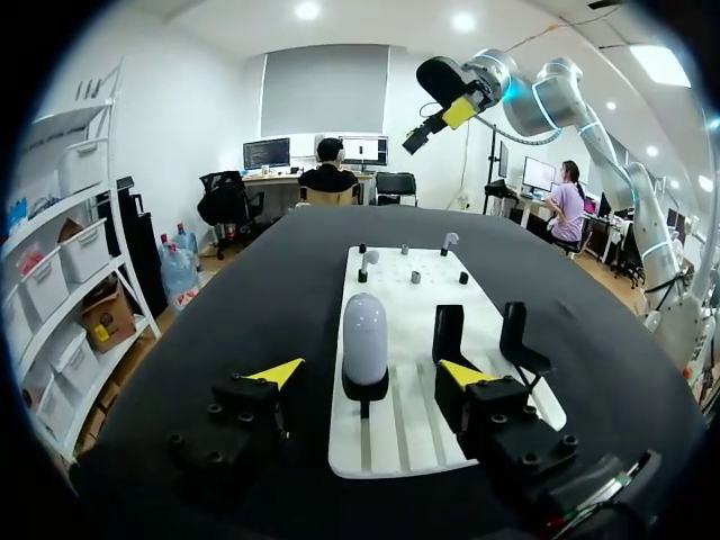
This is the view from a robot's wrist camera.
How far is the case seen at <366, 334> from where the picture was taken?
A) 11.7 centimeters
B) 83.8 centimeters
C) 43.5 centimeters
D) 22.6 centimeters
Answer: A
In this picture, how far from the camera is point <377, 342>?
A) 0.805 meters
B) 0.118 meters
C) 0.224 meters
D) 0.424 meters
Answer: B
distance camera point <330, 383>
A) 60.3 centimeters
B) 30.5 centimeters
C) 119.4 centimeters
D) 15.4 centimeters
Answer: D
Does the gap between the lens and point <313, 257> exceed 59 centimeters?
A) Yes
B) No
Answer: B
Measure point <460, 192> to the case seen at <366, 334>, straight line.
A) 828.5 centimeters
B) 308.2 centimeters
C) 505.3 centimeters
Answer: B
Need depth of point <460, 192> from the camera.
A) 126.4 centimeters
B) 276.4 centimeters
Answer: B
